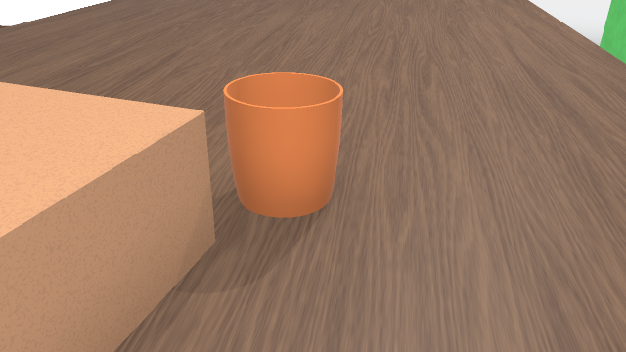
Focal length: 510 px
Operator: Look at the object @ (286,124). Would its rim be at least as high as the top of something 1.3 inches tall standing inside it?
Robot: Yes.
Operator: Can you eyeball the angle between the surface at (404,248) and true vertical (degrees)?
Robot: 90
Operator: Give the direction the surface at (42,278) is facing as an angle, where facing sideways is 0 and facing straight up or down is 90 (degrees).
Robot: 0
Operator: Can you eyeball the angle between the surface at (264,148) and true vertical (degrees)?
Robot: 2
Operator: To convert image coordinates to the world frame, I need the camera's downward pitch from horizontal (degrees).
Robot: 27
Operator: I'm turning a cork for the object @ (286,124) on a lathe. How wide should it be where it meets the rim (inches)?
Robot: 2.2
